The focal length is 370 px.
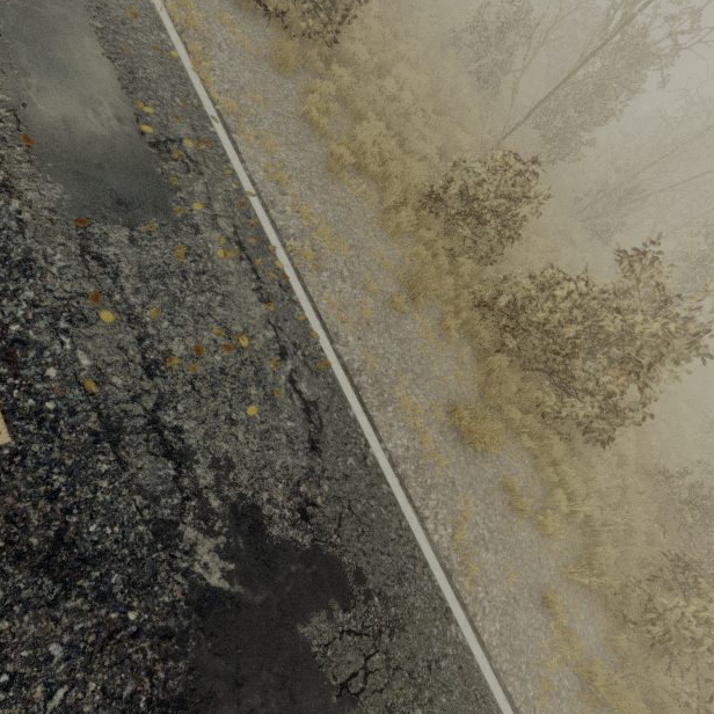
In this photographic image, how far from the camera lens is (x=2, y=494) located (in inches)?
118

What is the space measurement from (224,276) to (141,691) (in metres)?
4.26

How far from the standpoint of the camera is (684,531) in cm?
963

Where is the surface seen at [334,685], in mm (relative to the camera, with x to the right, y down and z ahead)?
(-236, 3390, 3827)

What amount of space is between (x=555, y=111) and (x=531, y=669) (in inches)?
616

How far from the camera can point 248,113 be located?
21.3 feet

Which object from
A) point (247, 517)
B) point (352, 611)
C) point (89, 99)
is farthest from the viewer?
point (89, 99)

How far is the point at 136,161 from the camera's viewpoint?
4827 millimetres

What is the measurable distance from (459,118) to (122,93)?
1029 cm

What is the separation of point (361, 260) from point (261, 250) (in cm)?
207

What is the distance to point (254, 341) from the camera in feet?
15.8

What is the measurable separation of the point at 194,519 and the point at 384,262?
17.8 feet

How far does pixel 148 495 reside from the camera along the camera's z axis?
11.6ft

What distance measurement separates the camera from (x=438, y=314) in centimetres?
761

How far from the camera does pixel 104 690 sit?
2.91 meters

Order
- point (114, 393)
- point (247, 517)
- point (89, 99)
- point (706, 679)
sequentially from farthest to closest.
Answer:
point (706, 679), point (89, 99), point (247, 517), point (114, 393)

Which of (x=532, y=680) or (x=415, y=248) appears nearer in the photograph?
(x=532, y=680)

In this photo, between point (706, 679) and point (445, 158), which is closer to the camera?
point (706, 679)

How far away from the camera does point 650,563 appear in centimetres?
842

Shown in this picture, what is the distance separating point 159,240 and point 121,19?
4.00m

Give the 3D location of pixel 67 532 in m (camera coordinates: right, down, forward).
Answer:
(-2.45, 1.49, 3.13)

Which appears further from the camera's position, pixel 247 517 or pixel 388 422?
pixel 388 422

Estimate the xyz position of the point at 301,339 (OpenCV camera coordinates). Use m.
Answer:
(-0.79, -0.26, 5.30)
